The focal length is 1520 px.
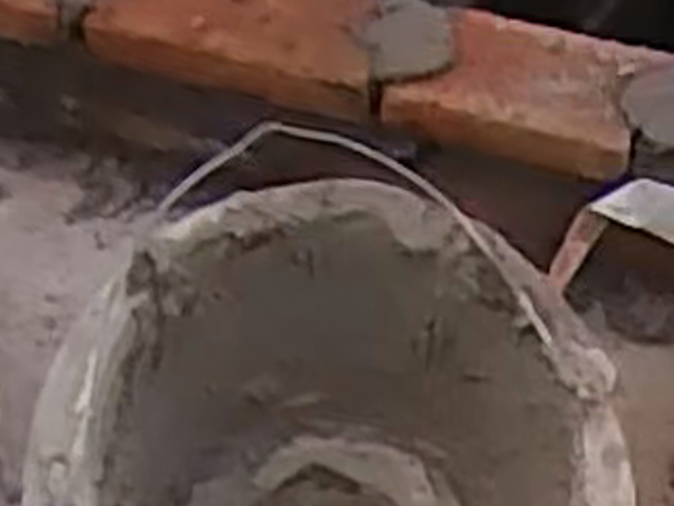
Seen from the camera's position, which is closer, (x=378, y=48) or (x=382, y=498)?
(x=382, y=498)

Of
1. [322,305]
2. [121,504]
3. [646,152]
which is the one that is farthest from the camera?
[646,152]

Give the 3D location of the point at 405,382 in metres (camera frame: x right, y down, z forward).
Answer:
(0.033, 0.063, 0.739)

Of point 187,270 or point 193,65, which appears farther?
point 193,65

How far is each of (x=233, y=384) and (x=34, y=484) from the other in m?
0.170

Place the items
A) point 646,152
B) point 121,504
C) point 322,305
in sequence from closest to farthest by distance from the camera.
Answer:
point 121,504 < point 322,305 < point 646,152

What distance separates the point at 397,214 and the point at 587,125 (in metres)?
0.261

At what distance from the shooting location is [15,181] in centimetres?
106.2

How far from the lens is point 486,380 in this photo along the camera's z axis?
27.28 inches

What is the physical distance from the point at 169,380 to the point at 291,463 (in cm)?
8.5

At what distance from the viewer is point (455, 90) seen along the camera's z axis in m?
0.918

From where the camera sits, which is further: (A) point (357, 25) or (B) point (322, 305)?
(A) point (357, 25)

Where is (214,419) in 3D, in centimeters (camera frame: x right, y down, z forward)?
(-6.0, 8.3, 75.4)

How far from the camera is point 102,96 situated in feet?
3.375

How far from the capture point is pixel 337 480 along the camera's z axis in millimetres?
767

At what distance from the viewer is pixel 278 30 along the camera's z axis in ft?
3.192

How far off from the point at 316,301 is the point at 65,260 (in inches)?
13.03

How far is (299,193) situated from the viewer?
2.245 feet

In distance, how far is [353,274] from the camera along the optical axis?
28.14 inches

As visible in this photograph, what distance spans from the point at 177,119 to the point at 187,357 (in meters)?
0.310

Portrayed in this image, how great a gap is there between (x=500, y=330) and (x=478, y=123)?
0.272m

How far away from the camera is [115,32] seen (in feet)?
3.202

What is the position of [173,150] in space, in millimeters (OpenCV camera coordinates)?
(-110, -69, 1040)
